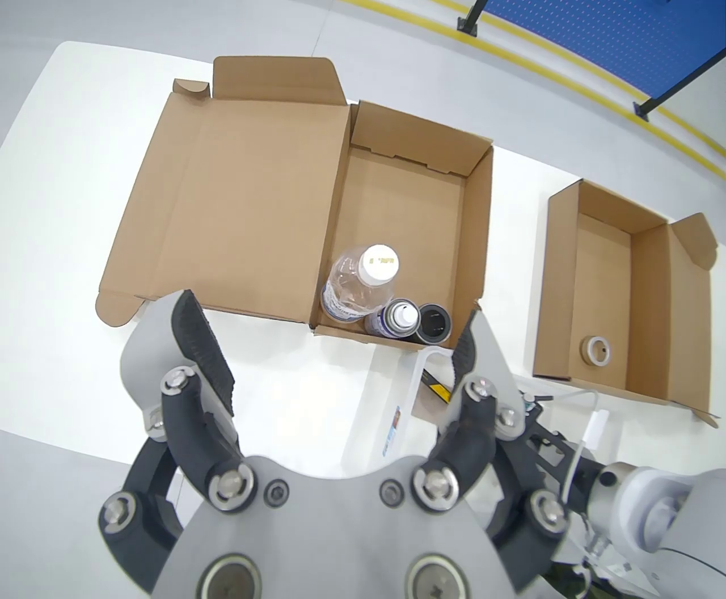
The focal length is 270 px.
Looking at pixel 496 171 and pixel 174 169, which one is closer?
pixel 174 169

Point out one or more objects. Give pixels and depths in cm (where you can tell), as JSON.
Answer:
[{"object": "dark can", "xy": [433, 324], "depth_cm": 33.7}, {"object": "spray can", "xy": [396, 317], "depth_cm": 29.7}, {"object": "bottle", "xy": [364, 283], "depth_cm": 22.8}, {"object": "small ring", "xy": [598, 349]}]

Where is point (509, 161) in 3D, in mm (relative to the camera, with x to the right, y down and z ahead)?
(298, -254, 474)

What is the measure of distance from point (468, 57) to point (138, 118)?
6.648 ft

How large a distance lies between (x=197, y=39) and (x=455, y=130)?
1.655 m

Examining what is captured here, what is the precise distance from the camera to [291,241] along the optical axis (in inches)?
13.14

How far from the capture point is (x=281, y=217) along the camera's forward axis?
1.119 ft

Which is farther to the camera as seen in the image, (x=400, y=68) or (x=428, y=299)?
(x=400, y=68)

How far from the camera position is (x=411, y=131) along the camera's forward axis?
38.8 cm

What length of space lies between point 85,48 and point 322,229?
0.522 m

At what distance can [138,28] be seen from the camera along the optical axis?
121.8 centimetres

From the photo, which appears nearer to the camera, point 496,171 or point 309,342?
point 309,342

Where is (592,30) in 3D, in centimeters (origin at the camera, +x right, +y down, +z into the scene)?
(154.7, -169.6, 144.6)

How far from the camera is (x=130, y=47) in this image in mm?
1200

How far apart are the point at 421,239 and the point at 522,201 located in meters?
0.213

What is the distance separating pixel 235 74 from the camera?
1.188 ft

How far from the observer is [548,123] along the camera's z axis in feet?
5.184

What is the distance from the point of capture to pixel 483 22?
1.628 meters
